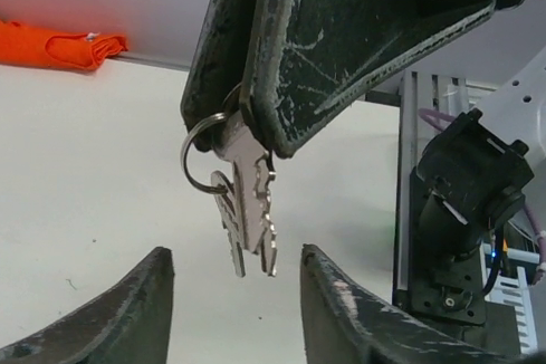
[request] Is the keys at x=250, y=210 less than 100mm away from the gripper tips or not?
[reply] Yes.
